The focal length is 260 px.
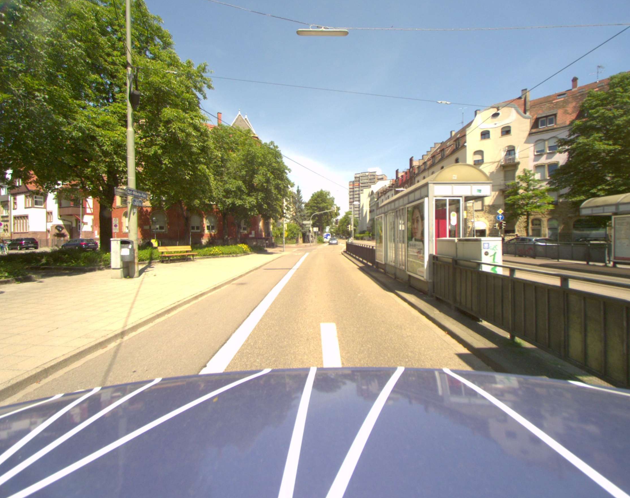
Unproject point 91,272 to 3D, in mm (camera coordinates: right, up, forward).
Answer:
(-8569, -882, 9900)

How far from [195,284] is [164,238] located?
1098 inches

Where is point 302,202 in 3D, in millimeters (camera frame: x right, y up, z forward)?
(-2815, 10540, 57680)

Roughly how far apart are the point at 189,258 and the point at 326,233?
5123 cm

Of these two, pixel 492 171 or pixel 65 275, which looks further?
pixel 492 171

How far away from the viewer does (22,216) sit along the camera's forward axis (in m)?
41.9

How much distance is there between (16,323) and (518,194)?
42530mm

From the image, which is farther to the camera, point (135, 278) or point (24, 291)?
point (135, 278)

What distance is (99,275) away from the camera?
9975 millimetres

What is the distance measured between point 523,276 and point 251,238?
33968 mm

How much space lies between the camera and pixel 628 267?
33.6 ft

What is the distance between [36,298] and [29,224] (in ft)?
173

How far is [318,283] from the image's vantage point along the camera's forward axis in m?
9.01

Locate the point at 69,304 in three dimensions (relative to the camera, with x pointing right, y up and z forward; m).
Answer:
(-5.60, -1.26, 5.93)

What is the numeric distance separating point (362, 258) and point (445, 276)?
972 cm

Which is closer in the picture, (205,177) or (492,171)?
(205,177)

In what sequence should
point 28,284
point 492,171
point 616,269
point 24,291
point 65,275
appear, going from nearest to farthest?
1. point 24,291
2. point 28,284
3. point 65,275
4. point 616,269
5. point 492,171

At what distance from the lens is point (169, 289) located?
7.86 metres

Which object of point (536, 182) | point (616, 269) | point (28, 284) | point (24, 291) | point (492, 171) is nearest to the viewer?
point (24, 291)

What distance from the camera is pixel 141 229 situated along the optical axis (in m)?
30.3

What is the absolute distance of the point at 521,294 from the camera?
3.12 metres

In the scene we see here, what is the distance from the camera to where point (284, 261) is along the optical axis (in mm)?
18098

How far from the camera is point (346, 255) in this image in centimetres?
2016
